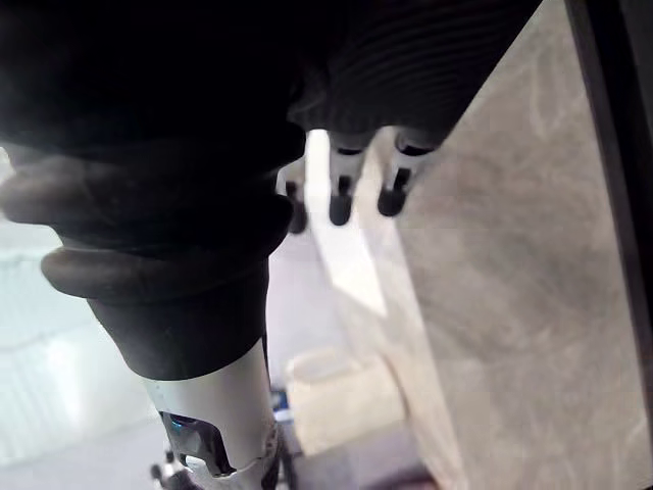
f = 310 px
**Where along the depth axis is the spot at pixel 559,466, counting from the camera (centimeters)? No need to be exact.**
23 cm.

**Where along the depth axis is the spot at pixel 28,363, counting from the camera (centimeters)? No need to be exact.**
70 cm.

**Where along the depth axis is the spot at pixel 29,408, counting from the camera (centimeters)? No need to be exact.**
71 cm.

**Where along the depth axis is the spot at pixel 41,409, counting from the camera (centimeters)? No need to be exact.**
71 cm.

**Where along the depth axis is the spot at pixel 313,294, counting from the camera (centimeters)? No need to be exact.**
68 cm.

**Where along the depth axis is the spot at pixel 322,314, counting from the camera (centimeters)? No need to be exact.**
69 cm.

